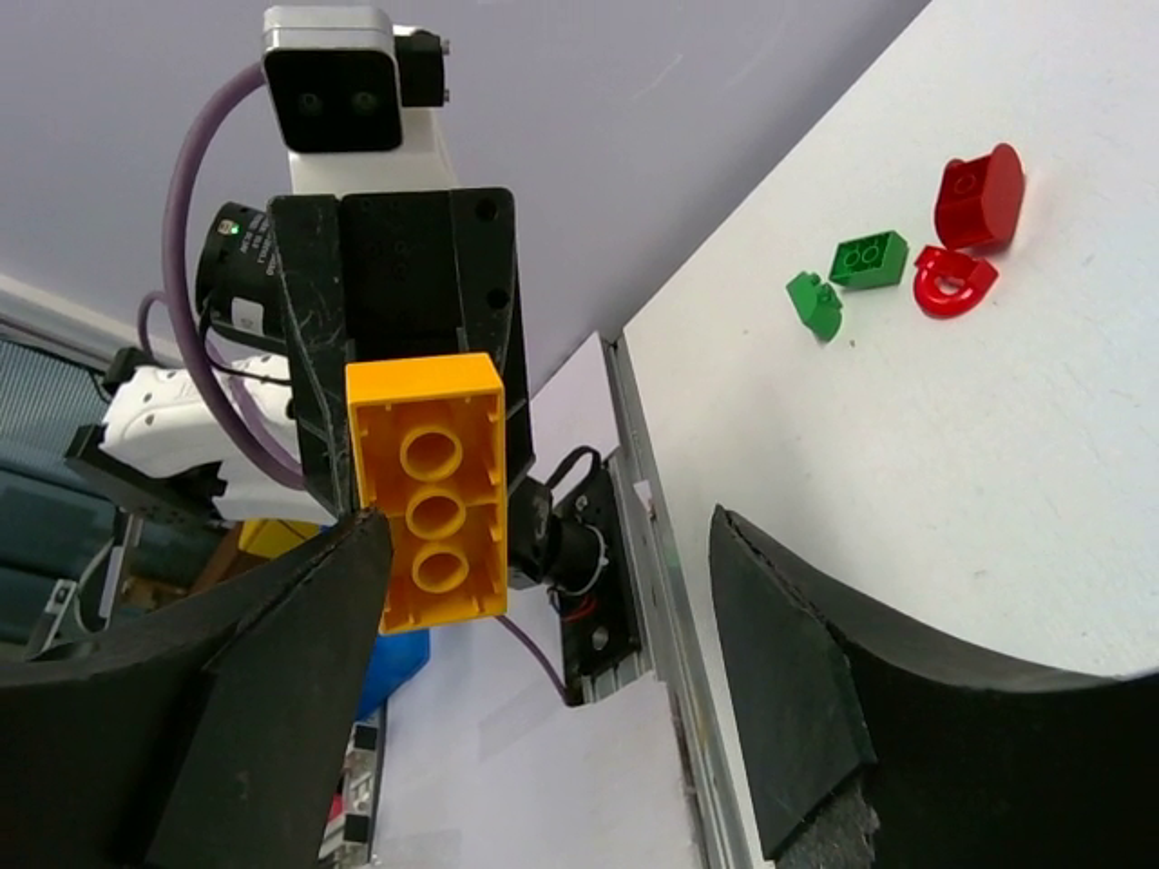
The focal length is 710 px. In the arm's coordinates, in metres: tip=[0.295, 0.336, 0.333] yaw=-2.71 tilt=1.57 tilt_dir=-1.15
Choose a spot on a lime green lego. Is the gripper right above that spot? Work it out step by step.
Lime green lego: pixel (871, 261)
Going straight down, the gripper lands at: (1122, 781)
Gap right in the picture ≈ -0.001 m
Gap up in the picture ≈ 0.344 m
Picture right, in the arm's axes = (cos(yaw), sin(yaw)) = (cos(-2.71), sin(-2.71)) = (-0.908, -0.418)
Picture up, in the arm's axes = (-sin(yaw), cos(yaw)) = (0.418, -0.908)
Move = gap right · picture right + gap up · picture up = -0.001 · (-0.908, -0.418) + 0.344 · (0.418, -0.908) = (0.145, -0.312) m
Goal = tip + move = (0.295, 0.336) + (0.145, -0.312) = (0.440, 0.024) m
Length of the move = √(0.145² + (-0.312)²) = 0.344 m
Lined up (within 0.02 m)? 0.344 ≥ 0.02, so no
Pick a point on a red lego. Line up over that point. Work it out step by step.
Red lego: pixel (980, 198)
Going straight down, the gripper lands at: (1122, 781)
Gap right in the picture ≈ 0.077 m, after correcting for the viewing angle (in raw pixels, the point is left of the landing spot)
Gap up in the picture ≈ 0.305 m
Picture right, in the arm's axes = (cos(yaw), sin(yaw)) = (cos(-2.71), sin(-2.71)) = (-0.908, -0.418)
Picture up, in the arm's axes = (-sin(yaw), cos(yaw)) = (0.418, -0.908)
Move = gap right · picture right + gap up · picture up = 0.077 · (-0.908, -0.418) + 0.305 · (0.418, -0.908) = (0.058, -0.309) m
Goal = tip + move = (0.295, 0.336) + (0.058, -0.309) = (0.353, 0.027) m
Length of the move = √(0.058² + (-0.309)²) = 0.314 m
Lined up before the move (within 0.02 m)? 0.314 ≥ 0.02, so no
